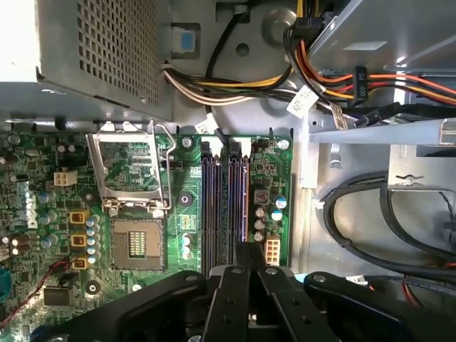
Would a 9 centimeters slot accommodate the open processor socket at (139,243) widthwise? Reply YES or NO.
YES.
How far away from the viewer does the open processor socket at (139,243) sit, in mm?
Roughly 219 millimeters from the viewpoint.
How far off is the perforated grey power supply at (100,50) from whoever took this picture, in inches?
It's about 3.9 inches away.
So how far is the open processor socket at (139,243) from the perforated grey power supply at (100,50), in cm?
That's roughly 15.7 centimeters.
